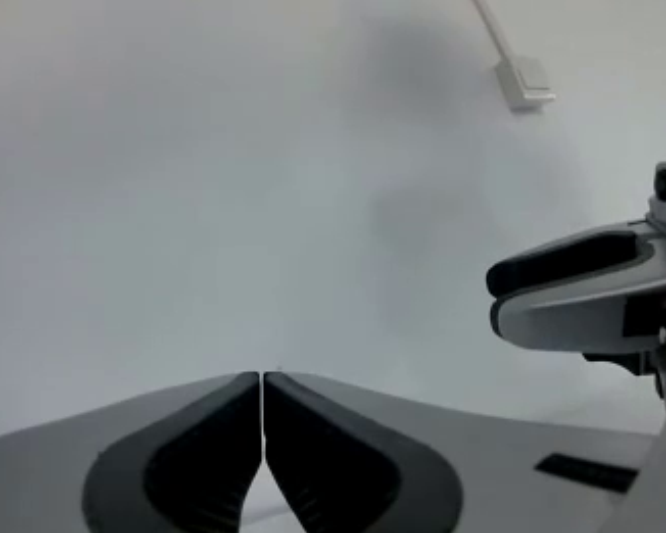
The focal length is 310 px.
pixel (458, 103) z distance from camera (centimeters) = 42
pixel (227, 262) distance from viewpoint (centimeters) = 37
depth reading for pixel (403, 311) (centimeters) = 41
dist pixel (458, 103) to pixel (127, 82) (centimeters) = 49
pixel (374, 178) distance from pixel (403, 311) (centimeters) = 18
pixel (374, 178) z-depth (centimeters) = 40
